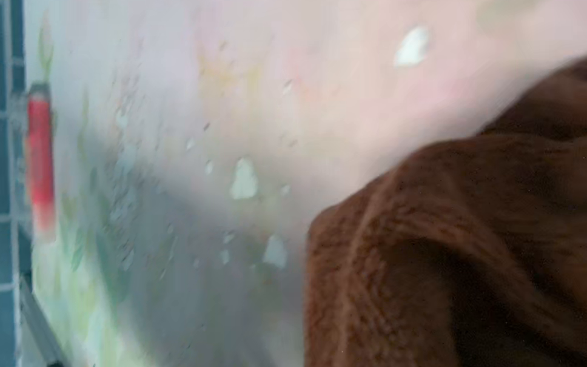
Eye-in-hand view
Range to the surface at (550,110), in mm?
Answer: Roughly 81 millimetres.
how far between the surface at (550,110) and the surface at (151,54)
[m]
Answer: Roughly 0.24 metres.
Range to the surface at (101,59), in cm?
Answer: Roughly 35 centimetres.
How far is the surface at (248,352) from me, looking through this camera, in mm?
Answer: Roughly 190 millimetres.
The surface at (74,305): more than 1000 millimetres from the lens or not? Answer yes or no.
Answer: No.
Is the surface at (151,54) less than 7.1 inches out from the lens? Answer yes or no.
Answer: No.
